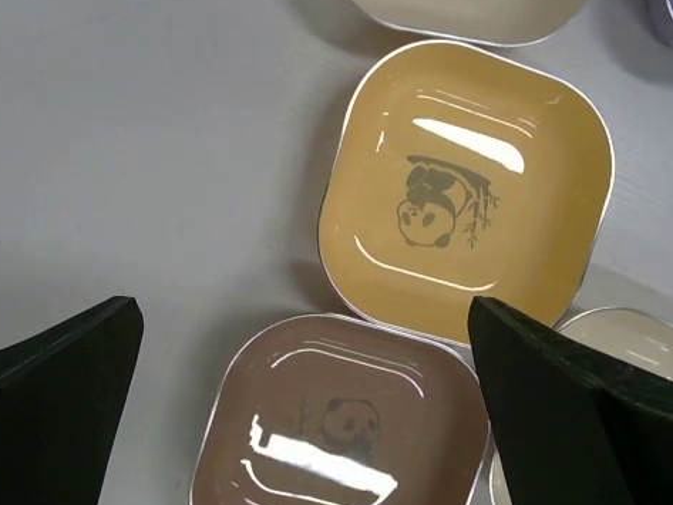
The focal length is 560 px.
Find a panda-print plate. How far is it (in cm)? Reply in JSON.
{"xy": [337, 471], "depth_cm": 31.3}
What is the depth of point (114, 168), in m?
0.284
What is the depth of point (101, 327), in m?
0.126
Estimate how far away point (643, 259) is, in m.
0.327
